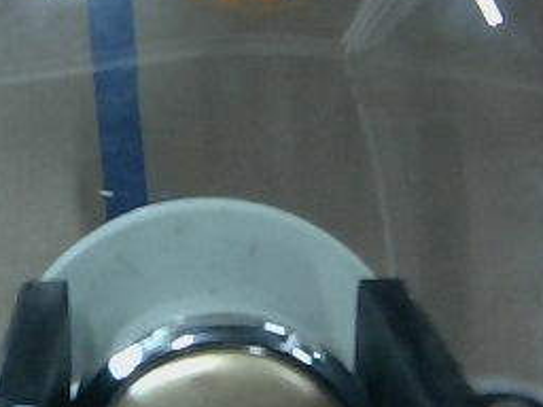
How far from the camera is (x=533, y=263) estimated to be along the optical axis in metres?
0.23

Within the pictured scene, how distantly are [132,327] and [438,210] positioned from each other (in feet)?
0.35

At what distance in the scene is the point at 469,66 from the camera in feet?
0.72

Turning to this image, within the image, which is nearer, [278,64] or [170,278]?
[170,278]

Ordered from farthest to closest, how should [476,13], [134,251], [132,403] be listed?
[476,13] → [134,251] → [132,403]

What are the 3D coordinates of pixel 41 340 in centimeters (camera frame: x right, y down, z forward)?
(-3.1, 1.8, 13.3)

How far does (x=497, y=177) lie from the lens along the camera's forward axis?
0.23m

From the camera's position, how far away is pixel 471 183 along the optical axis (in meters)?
0.23

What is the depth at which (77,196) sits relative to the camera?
0.730 feet

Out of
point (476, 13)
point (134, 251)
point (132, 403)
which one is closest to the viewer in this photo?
point (132, 403)

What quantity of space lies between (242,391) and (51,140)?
10.4 cm

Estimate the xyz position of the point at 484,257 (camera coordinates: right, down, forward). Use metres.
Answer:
(0.047, 0.012, 0.234)

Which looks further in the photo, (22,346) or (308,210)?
(308,210)

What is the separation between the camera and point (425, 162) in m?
0.23

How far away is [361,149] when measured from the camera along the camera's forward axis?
22.5 centimetres

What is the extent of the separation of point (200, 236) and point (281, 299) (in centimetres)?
1.6

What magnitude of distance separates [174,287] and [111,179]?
0.08 metres

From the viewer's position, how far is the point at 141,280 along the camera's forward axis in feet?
0.49

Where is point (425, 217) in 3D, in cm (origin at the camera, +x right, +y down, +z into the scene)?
(3.4, 0.3, 23.1)

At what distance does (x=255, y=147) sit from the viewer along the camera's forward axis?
0.22 m

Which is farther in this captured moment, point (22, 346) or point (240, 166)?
point (240, 166)

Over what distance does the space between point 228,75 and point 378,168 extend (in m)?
0.04
